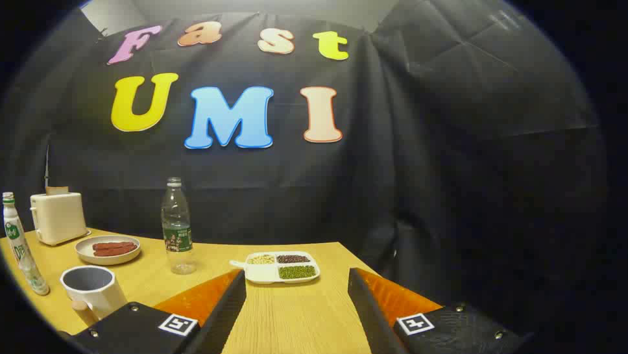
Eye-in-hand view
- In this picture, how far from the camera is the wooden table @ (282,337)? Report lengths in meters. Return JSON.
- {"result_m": 0.192}
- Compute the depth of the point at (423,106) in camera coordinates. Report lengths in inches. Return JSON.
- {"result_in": 32.9}
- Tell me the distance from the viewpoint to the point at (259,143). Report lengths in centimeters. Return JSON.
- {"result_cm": 82.9}
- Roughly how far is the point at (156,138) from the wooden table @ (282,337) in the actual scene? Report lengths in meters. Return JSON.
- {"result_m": 0.854}
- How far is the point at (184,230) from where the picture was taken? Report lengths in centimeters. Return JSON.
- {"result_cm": 37.9}
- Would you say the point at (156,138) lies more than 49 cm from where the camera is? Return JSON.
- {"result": true}
